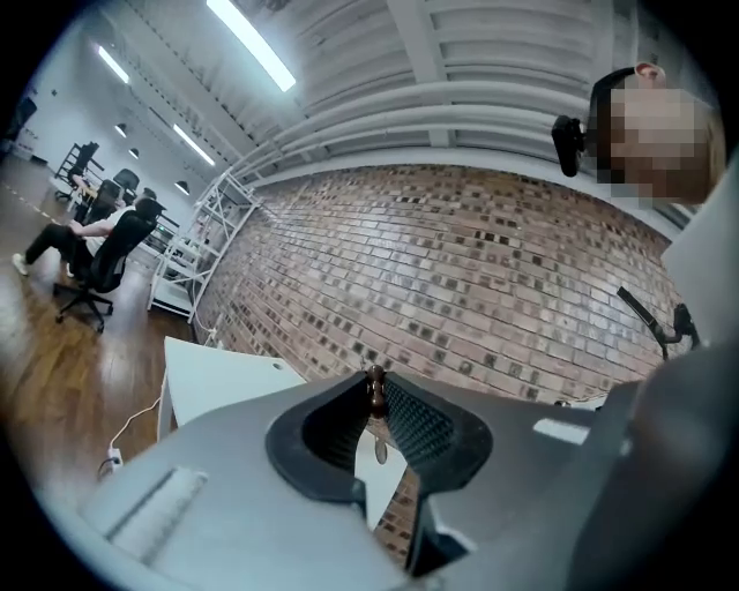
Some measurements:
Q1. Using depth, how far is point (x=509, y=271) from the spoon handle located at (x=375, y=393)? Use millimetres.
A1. around 818 mm

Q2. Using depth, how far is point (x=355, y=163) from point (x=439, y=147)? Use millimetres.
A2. around 795 mm

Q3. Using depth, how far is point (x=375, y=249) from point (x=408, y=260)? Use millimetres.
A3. around 202 mm

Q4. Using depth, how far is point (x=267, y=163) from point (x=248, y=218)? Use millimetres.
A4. around 1050 mm

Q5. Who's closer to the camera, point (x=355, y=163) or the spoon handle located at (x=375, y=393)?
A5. the spoon handle located at (x=375, y=393)

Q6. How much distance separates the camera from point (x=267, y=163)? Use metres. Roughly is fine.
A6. around 2.16 m

